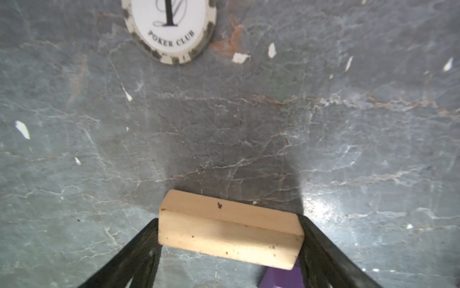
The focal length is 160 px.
To reach the small purple wooden cube at column 281, row 278, the hand has to go right.
